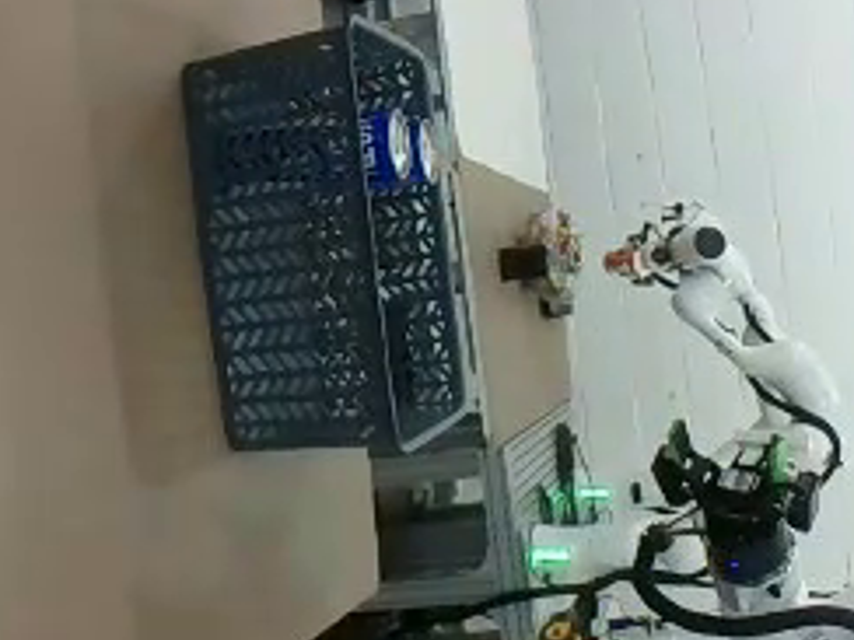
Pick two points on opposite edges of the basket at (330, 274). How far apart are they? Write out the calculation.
True size ≈ 28.2 cm
Edges: (298, 36), (352, 445)
Apparent size = √((352 - 298)² + (445 - 36)²) = 413 px
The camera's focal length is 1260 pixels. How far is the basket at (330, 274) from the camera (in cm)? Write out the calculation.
Distance = focal length · true size / apparent size = 1260 · 28.2 / 413 = 86.0 cm
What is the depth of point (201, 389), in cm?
84.3
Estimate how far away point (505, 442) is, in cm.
276.6
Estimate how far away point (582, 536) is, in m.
3.03
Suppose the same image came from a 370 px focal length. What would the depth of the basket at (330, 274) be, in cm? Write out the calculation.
Distance = focal length · true size / apparent size = 370 · 28.2 / 413 = 25.3 cm
